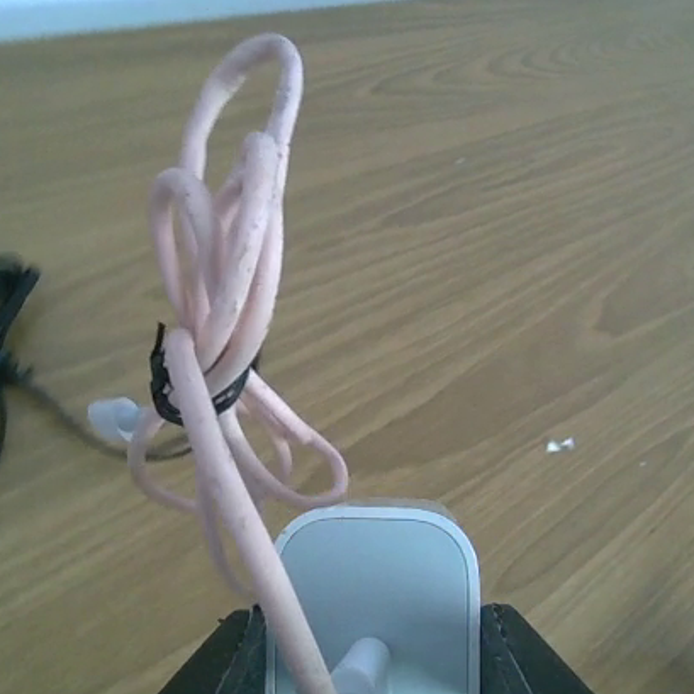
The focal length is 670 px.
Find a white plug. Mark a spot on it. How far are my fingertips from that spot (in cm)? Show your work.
Where the fingertips would meet: at (374, 649), depth ~ 9.5 cm
White plug: at (112, 416), depth ~ 21.9 cm
Forward = object depth - fingertip depth = 21.9 - 9.5 = 12.4 cm
Right of the fingertips ~ -8.5 cm
Down from the fingertips ~ -3.2 cm
Straight-line distance = sqrt(forward**2 + right**2 + down**2) = sqrt(12.4**2 + (-8.5)**2 + (-3.2)**2) = 15.4 cm
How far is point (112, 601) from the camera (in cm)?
20.1
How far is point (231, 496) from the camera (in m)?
0.074
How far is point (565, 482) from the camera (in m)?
0.294
